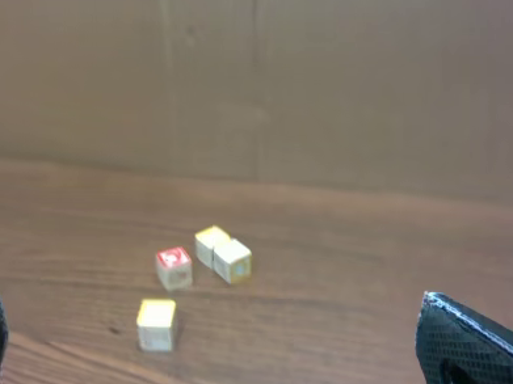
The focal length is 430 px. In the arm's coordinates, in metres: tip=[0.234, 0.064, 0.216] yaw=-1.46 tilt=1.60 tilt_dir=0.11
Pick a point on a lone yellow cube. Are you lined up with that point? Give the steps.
Lone yellow cube: at (156, 321)
Where the gripper would land, going straight down: below the image
Offset right in the image ≈ -0.058 m
Offset up in the image ≈ 0.210 m
Image right, in the arm's axes = (cos(yaw), sin(yaw)) = (cos(-1.46), sin(-1.46)) = (0.111, -0.994)
Image up, in the arm's axes = (-sin(yaw), cos(yaw)) = (0.994, 0.111)
Move = offset right · image right + offset up · image up = -0.058 · (0.111, -0.994) + 0.210 · (0.994, 0.111) = (0.202, 0.081) m
New position = tip + move = (0.234, 0.064) + (0.202, 0.081) = (0.436, 0.145) m
Length of the move = √(0.202² + 0.081²) = 0.218 m
Lined up (within 0.02 m)? 0.218 ≥ 0.02, so no
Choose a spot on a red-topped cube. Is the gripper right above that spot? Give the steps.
Red-topped cube: at (175, 268)
Where the gripper would land, going straight down: below the image
Offset right in the image ≈ -0.048 m
Offset up in the image ≈ 0.290 m
Image right, in the arm's axes = (cos(yaw), sin(yaw)) = (cos(-1.46), sin(-1.46)) = (0.111, -0.994)
Image up, in the arm's axes = (-sin(yaw), cos(yaw)) = (0.994, 0.111)
Move = offset right · image right + offset up · image up = -0.048 · (0.111, -0.994) + 0.290 · (0.994, 0.111) = (0.283, 0.080) m
New position = tip + move = (0.234, 0.064) + (0.283, 0.080) = (0.517, 0.144) m
Length of the move = √(0.283² + 0.080²) = 0.294 m
Lined up (within 0.02 m)? 0.294 ≥ 0.02, so no
